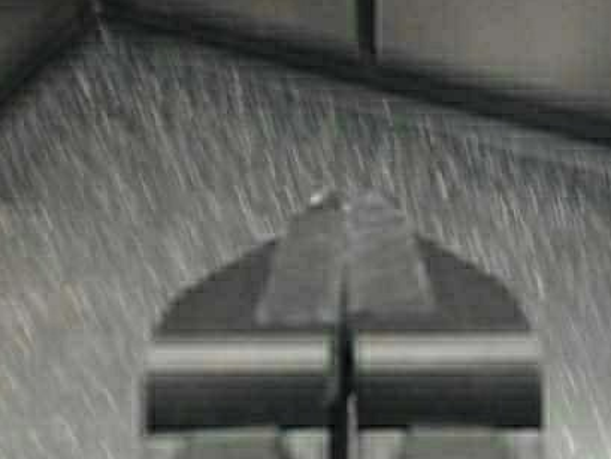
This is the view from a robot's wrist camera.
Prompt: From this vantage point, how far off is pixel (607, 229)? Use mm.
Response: 1013 mm.

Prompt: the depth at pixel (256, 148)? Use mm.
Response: 1160 mm.

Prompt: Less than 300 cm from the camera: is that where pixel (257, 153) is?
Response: Yes.

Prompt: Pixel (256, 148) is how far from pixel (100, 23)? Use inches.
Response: 13.7 in.

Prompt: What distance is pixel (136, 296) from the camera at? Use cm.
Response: 103.9 cm.

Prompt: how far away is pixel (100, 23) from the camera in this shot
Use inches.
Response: 53.0 in.

